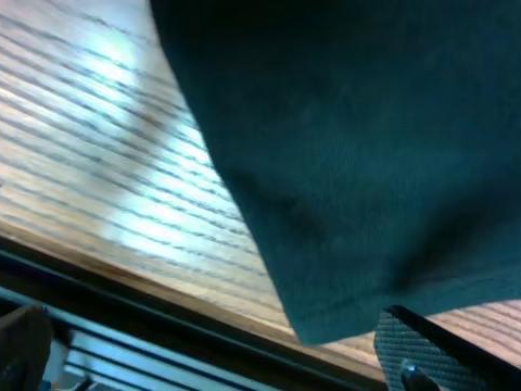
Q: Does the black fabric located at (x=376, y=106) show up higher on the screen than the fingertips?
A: Yes.
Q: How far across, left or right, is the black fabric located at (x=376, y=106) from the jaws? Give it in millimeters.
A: Right 37 mm.
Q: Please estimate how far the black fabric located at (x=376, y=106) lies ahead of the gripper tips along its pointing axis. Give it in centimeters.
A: 0.8 cm.
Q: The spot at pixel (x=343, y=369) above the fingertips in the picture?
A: No.
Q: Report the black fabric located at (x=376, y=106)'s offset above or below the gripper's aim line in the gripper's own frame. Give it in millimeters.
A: Up 56 mm.
